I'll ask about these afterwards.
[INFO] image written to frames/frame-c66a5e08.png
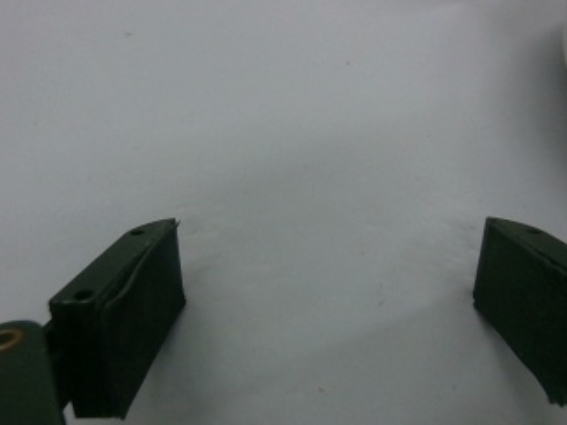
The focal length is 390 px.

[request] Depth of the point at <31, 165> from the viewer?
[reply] 12.9 cm.
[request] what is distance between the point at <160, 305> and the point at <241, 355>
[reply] 2.6 cm.
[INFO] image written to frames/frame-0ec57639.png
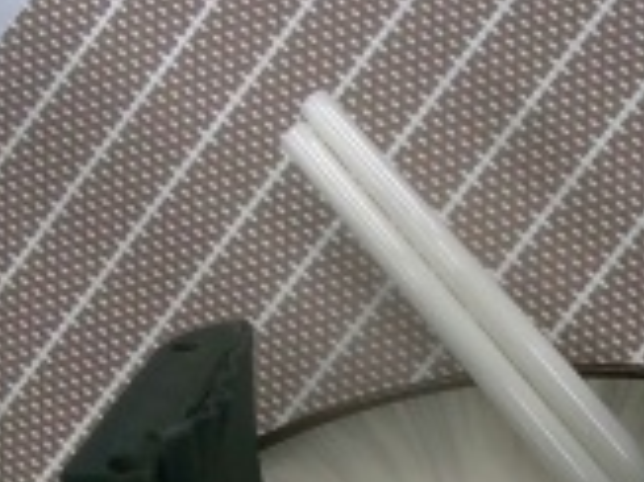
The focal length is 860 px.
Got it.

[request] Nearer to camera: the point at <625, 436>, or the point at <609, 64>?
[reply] The point at <625, 436>.
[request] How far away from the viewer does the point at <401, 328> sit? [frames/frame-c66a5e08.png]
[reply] 9.7 cm.
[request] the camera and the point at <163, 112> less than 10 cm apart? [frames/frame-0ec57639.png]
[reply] No.
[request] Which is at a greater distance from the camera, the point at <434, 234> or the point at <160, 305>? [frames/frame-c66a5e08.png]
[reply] The point at <434, 234>.
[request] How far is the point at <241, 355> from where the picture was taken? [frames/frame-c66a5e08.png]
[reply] 9.5 cm.
